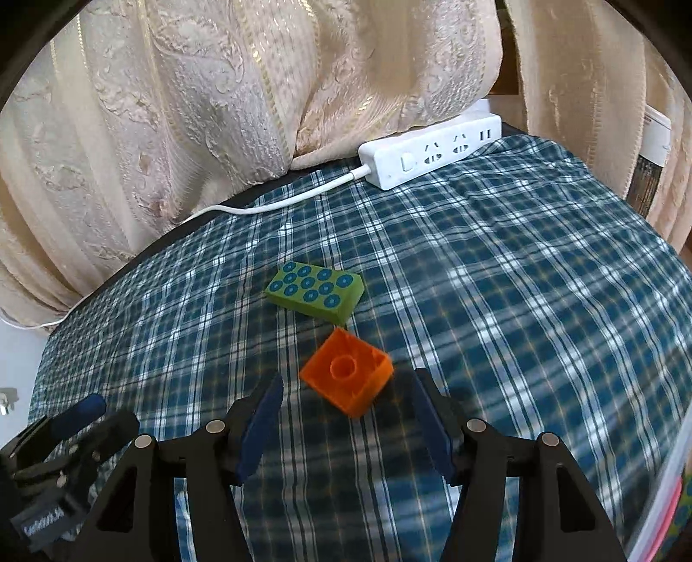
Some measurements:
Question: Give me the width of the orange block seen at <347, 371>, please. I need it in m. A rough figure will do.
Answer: Approximately 0.04 m.

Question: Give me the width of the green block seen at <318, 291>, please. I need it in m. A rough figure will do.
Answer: Approximately 0.03 m.

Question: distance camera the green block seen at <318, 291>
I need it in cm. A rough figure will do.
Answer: Maybe 16 cm.

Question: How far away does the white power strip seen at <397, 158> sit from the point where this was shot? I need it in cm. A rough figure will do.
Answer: It's about 22 cm away.

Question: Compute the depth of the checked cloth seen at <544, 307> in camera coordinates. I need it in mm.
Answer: About 125 mm from the camera.

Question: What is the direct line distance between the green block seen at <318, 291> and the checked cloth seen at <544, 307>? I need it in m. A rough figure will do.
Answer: Around 0.14 m, point to point.

